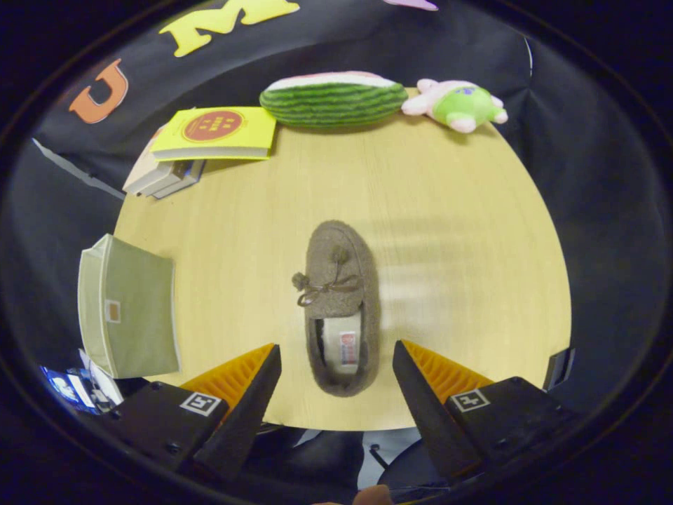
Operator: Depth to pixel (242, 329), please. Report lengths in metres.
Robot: 0.312
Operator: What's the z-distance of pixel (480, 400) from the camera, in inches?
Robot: 2.3
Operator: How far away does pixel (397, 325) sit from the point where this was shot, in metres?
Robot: 0.270
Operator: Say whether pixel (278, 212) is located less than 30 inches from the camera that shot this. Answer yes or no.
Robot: Yes
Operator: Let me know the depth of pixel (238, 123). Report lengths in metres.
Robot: 0.393
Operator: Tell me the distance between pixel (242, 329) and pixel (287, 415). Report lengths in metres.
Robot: 0.169
